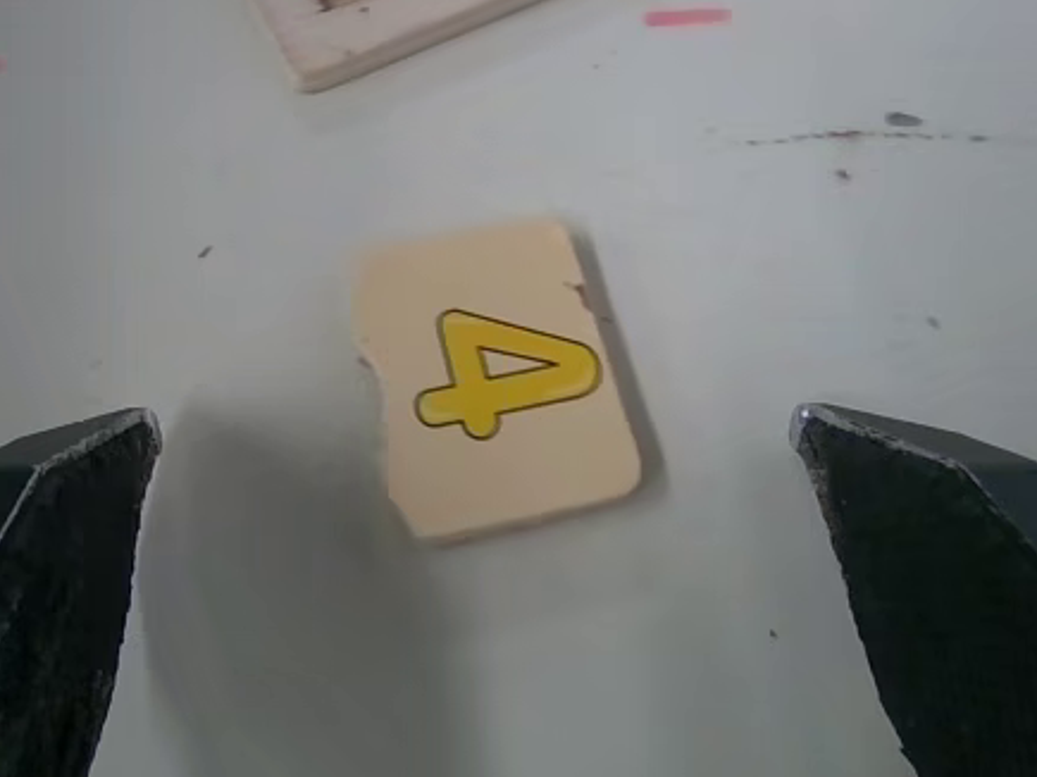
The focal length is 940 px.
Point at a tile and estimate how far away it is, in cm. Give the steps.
Position in the image: (508, 432)
Opposite edges: (457, 233), (525, 521)
Apparent size = sqrt((525 - 457)**2 + (521 - 233)**2) = 296 px
Physical size ~ 3.6 cm
Depth = focal length * physical size / apparent size = 940 * 3.6 / 296 = 11.4 cm
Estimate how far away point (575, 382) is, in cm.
10.8
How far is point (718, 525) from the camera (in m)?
0.103
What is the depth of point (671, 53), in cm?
12.6
